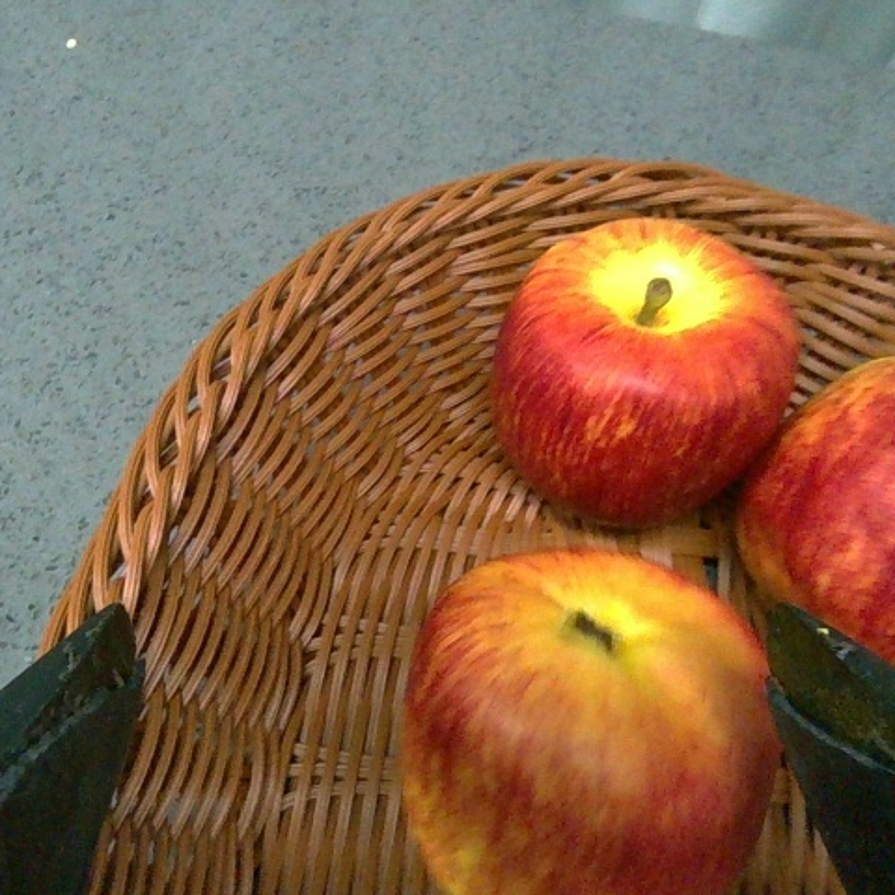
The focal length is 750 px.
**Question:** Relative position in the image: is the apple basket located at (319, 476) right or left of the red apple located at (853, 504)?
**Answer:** left

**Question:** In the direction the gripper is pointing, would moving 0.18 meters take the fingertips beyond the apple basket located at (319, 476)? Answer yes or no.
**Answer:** yes

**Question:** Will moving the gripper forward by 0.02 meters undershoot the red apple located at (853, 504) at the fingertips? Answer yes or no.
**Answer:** yes

